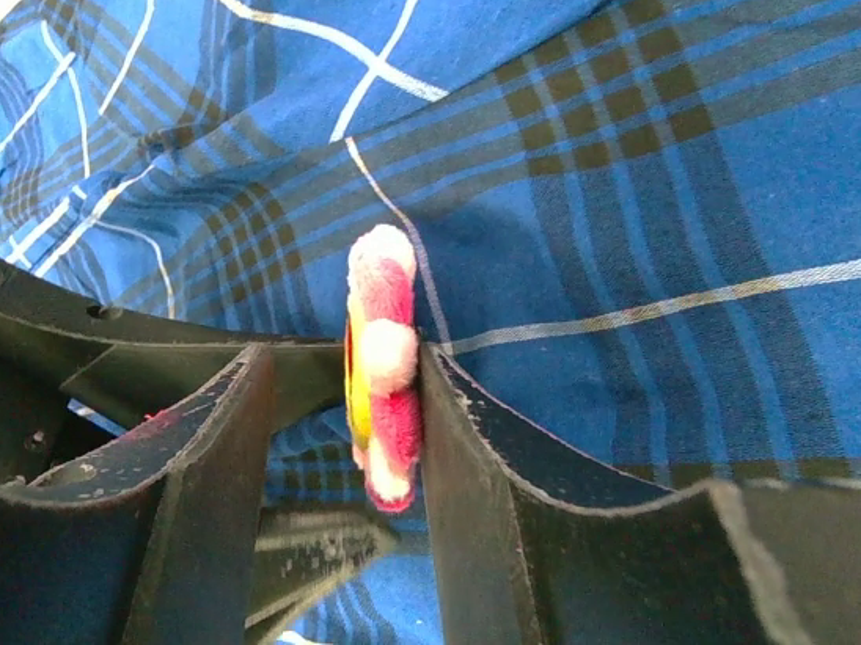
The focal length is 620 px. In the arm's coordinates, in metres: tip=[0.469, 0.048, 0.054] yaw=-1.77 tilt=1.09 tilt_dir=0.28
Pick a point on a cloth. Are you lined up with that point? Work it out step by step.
Cloth: at (594, 94)
Spot straight below the gripper: (342, 357)
Offset right in the image ≈ 0.052 m
Offset up in the image ≈ 0.060 m
Image right, in the arm's axes = (cos(yaw), sin(yaw)) = (cos(-1.77), sin(-1.77)) = (-0.198, -0.980)
Image up, in the arm's axes = (-sin(yaw), cos(yaw)) = (0.980, -0.198)
Move = offset right × image right + offset up × image up = 0.052 × (-0.198, -0.980) + 0.060 × (0.980, -0.198) = (0.049, -0.063) m
Goal = tip + move = (0.469, 0.048) + (0.049, -0.063) = (0.518, -0.015) m
Distance to move = √(0.049² + (-0.063)²) = 0.080 m
Lined up (within 0.02 m)? 0.080 ≥ 0.02, so no
